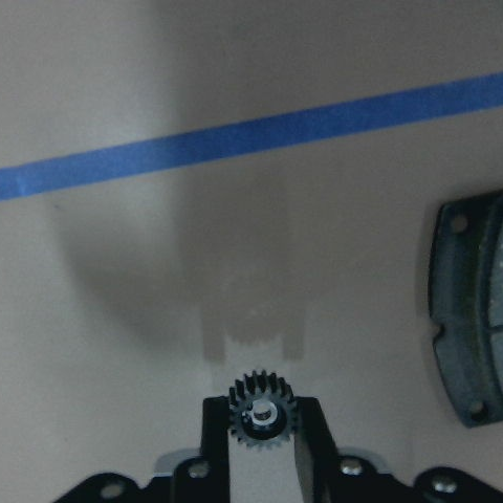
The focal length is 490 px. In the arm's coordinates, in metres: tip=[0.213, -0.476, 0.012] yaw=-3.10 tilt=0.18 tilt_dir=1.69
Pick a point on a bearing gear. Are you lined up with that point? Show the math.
Bearing gear: at (262, 416)
Going straight down, the gripper lands at: (260, 427)
Gap right in the picture ≈ 0.000 m
Gap up in the picture ≈ 0.010 m
Picture right, in the arm's axes = (cos(yaw), sin(yaw)) = (cos(-3.10), sin(-3.10)) = (-0.999, -0.042)
Picture up, in the arm's axes = (-sin(yaw), cos(yaw)) = (0.042, -0.999)
Move = gap right × picture right + gap up × picture up = 0.000 × (-0.999, -0.042) + 0.010 × (0.042, -0.999) = (0.000, -0.010) m
Target = tip + move = (0.213, -0.476) + (0.000, -0.010) = (0.213, -0.486) m
Length of the move = √(0.000² + (-0.010)²) = 0.010 m
Lined up (within 0.02 m)? 0.010 < 0.02, so yes
